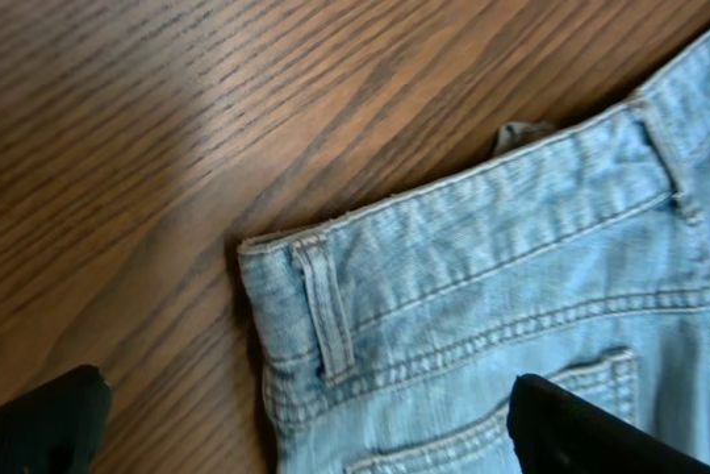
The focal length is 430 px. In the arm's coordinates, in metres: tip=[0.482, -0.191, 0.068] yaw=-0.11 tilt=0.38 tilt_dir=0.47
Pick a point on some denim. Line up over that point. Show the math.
Denim: pixel (537, 267)
Spot straight below the gripper: (259, 306)
Error right in the picture ≈ 0.113 m
Error up in the picture ≈ 0.002 m
Picture right, in the arm's axes = (cos(yaw), sin(yaw)) = (cos(-0.11), sin(-0.11)) = (0.994, -0.110)
Picture up, in the arm's axes = (-sin(yaw), cos(yaw)) = (0.110, 0.994)
Move = error right · picture right + error up · picture up = 0.113 · (0.994, -0.110) + 0.002 · (0.110, 0.994) = (0.113, -0.010) m
Target = tip + move = (0.482, -0.191) + (0.113, -0.010) = (0.595, -0.201) m
Length of the move = √(0.113² + (-0.010)²) = 0.113 m
Lined up before the move (within 0.02 m)? 0.113 ≥ 0.02, so no
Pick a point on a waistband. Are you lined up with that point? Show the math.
Waistband: pixel (338, 274)
Spot straight below the gripper: (259, 306)
Error right in the picture ≈ 0.028 m
Error up in the picture ≈ 0.007 m
Picture right, in the arm's axes = (cos(yaw), sin(yaw)) = (cos(-0.11), sin(-0.11)) = (0.994, -0.110)
Picture up, in the arm's axes = (-sin(yaw), cos(yaw)) = (0.110, 0.994)
Move = error right · picture right + error up · picture up = 0.028 · (0.994, -0.110) + 0.007 · (0.110, 0.994) = (0.029, 0.004) m
Target = tip + move = (0.482, -0.191) + (0.029, 0.004) = (0.511, -0.187) m
Length of the move = √(0.029² + 0.004²) = 0.029 m
Lined up (within 0.02 m)? 0.029 ≥ 0.02, so no
